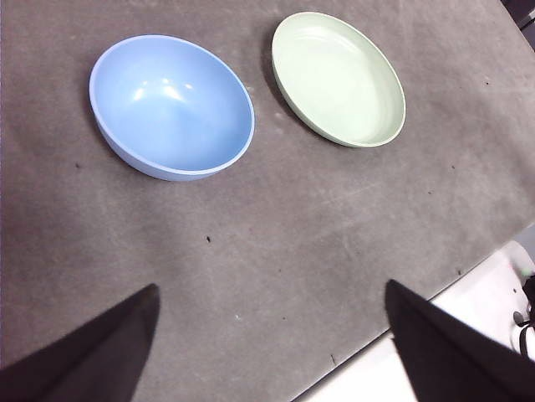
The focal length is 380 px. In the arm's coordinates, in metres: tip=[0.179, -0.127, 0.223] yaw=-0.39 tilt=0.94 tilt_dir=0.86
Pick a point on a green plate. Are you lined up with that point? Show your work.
Green plate: pixel (337, 79)
Where the gripper would land if lowered vertically: (166, 364)
Error right in the image: about 0.172 m
Error up in the image: about 0.356 m
Image right, in the arm's axes = (cos(yaw), sin(yaw)) = (cos(-0.39), sin(-0.39)) = (0.925, -0.380)
Image up, in the arm's axes = (-sin(yaw), cos(yaw)) = (0.380, 0.925)
Move = error right * image right + error up * image up = 0.172 * (0.925, -0.380) + 0.356 * (0.380, 0.925) = (0.294, 0.264) m
New position = tip + move = (0.179, -0.127) + (0.294, 0.264) = (0.473, 0.137) m
Length of the move = sqrt(0.294^2 + 0.264^2) = 0.395 m
Lined up (within 0.02 m)? 0.395 >= 0.02, so no
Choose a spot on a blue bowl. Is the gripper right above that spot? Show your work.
Blue bowl: pixel (173, 112)
Where the gripper would land if lowered vertically: (166, 364)
Error right in the image: about -0.028 m
Error up in the image: about 0.221 m
Image right, in the arm's axes = (cos(yaw), sin(yaw)) = (cos(-0.39), sin(-0.39)) = (0.925, -0.380)
Image up, in the arm's axes = (-sin(yaw), cos(yaw)) = (0.380, 0.925)
Move = error right * image right + error up * image up = -0.028 * (0.925, -0.380) + 0.221 * (0.380, 0.925) = (0.058, 0.215) m
New position = tip + move = (0.179, -0.127) + (0.058, 0.215) = (0.237, 0.088) m
Length of the move = sqrt(0.058^2 + 0.215^2) = 0.223 m
Lined up (within 0.02 m)? 0.223 >= 0.02, so no
